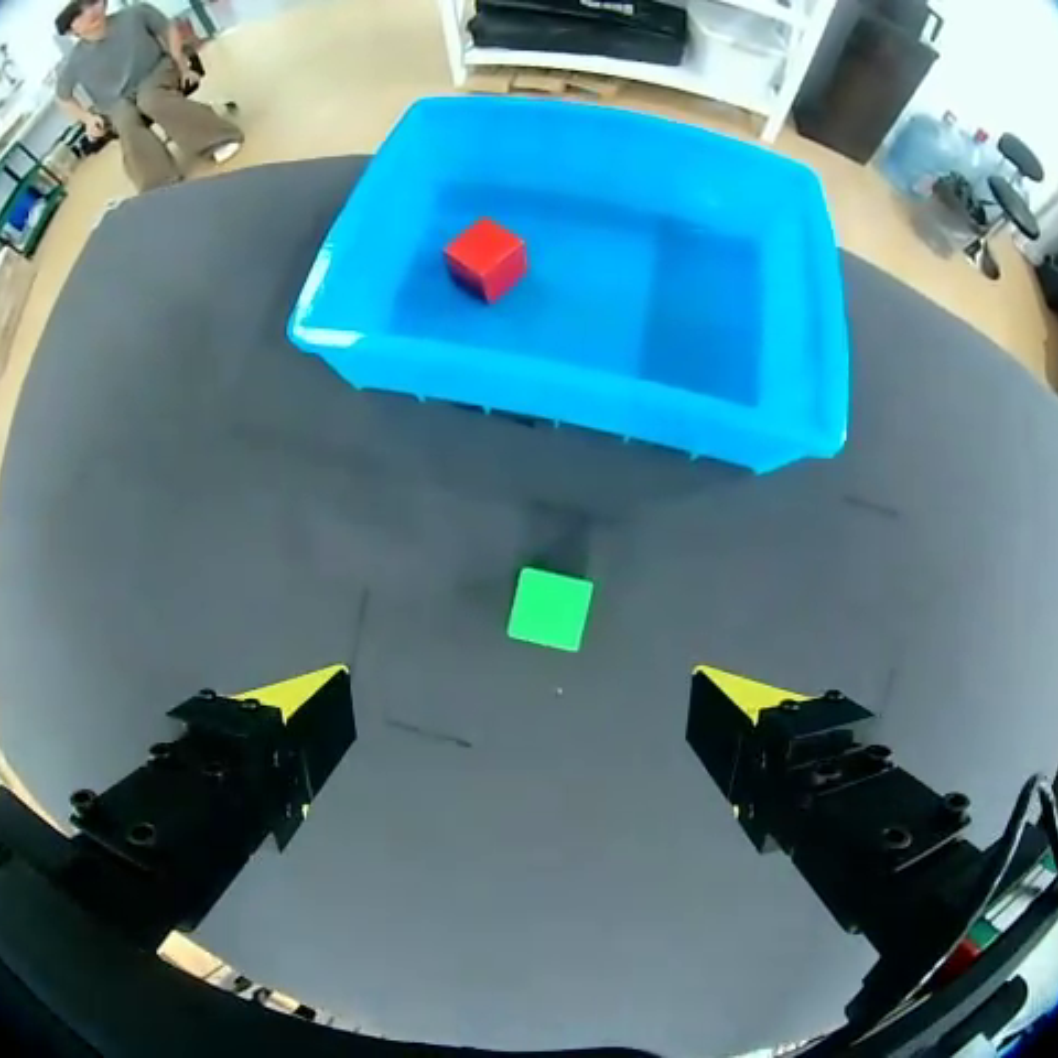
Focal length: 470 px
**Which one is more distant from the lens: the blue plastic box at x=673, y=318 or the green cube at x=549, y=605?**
blue plastic box

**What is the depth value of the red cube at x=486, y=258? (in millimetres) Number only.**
202

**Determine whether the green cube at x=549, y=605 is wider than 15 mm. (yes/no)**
Yes.

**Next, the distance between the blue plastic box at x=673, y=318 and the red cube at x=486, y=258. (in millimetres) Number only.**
103

